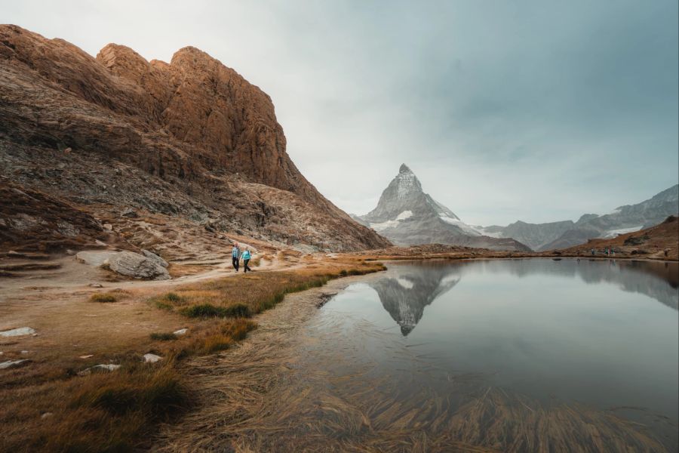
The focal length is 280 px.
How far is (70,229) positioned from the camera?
76.6ft

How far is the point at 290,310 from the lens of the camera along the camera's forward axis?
1470cm

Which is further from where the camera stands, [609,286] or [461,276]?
[461,276]

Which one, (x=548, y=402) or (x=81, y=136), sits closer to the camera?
(x=548, y=402)

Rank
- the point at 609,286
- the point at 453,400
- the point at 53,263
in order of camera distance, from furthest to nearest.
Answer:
the point at 609,286
the point at 53,263
the point at 453,400

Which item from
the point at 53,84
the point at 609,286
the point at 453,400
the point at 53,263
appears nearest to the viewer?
the point at 453,400

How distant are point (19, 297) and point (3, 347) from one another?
7.66m

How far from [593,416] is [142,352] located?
407 inches

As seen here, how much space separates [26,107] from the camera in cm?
5766

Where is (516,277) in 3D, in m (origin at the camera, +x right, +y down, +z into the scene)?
(20.95, 6.03, 33.38)

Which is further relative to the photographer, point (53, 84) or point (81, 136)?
point (53, 84)

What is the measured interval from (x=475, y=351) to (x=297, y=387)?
6.05 meters

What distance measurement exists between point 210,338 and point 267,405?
4.02 metres

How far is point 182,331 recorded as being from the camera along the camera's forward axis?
9.44 m

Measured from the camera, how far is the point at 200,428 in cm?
477

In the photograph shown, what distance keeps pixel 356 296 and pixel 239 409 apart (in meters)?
14.5

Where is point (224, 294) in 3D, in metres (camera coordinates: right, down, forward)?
(-6.31, 3.70, 15.45)

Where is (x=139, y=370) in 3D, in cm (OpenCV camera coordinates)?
(-420, 303, 593)

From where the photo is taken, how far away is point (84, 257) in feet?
65.4

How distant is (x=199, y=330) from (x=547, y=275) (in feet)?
129

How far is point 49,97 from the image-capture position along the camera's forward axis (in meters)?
65.6

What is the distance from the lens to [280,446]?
441 cm

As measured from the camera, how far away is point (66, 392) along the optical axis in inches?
183
